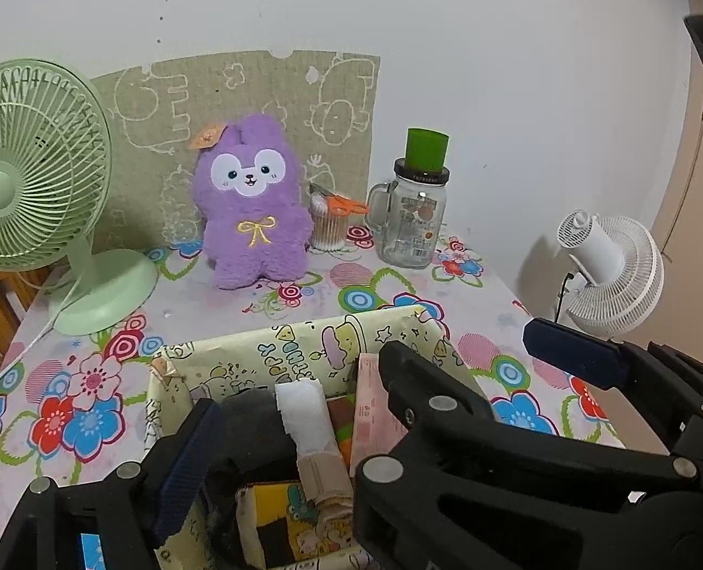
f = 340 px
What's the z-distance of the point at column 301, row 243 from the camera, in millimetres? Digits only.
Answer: 415
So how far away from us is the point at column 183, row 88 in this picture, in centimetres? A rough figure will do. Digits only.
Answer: 35
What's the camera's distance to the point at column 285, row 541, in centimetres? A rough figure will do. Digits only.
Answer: 14
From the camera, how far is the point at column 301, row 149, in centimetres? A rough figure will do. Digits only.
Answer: 46
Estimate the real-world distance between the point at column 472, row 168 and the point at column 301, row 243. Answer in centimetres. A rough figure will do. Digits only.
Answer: 36
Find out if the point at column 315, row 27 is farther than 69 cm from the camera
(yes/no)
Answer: no
